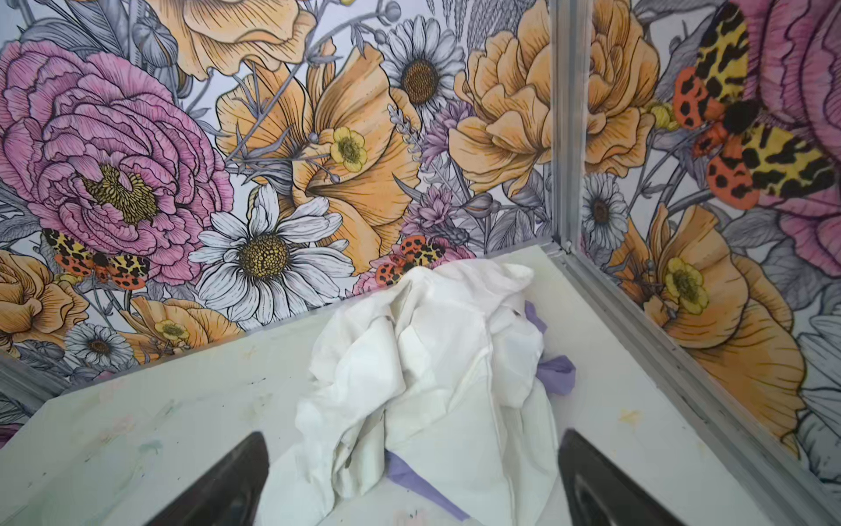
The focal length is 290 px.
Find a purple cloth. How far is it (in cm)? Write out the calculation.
Position in the image: (556, 371)
Edge pixels: (542, 382), (575, 370)
Apparent size = sqrt((575 - 542)**2 + (382 - 370)**2) = 35 px
Real size ~ 3.4 cm
Depth = focal length * real size / apparent size = 290 * 3.4 / 35 = 28.2 cm
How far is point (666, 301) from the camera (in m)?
0.386
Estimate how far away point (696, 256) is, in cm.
32.5
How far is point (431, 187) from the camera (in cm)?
52.2
